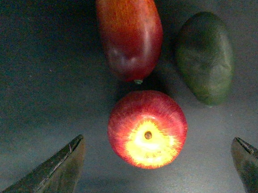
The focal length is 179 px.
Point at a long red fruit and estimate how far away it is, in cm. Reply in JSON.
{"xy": [129, 33], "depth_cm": 15.8}
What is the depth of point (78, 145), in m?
0.090
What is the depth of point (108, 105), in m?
0.217
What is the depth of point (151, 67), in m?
0.177
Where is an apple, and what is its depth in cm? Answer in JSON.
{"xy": [147, 134], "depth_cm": 15.1}
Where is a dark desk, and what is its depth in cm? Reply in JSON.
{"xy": [40, 82], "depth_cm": 21.2}
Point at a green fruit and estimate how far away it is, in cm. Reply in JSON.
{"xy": [205, 56], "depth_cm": 16.3}
